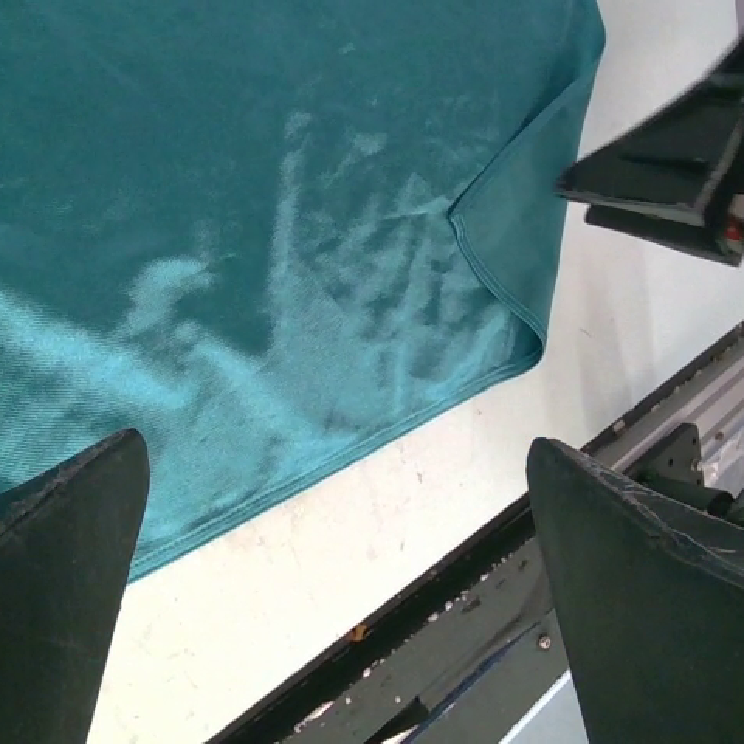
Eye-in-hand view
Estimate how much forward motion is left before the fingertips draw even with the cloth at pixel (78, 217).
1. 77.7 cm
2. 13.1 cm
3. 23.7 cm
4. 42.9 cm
2. 13.1 cm

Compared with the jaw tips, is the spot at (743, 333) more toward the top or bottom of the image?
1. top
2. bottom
1. top

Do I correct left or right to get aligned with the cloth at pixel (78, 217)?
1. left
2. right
1. left

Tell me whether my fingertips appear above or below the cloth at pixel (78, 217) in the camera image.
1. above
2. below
2. below

